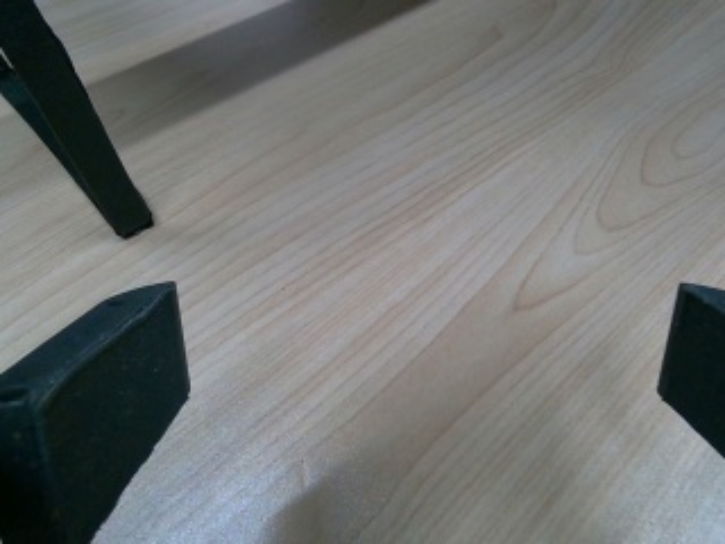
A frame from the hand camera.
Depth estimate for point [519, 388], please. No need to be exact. roughly 85 millimetres
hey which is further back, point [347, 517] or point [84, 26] point [84, 26]
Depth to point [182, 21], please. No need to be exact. roughly 220 millimetres
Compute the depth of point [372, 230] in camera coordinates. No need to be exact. roughly 116 millimetres
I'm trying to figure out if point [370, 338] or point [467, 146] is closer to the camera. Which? point [370, 338]
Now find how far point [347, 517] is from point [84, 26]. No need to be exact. roughly 251 millimetres
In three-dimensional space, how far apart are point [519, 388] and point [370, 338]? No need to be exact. roughly 29 millimetres
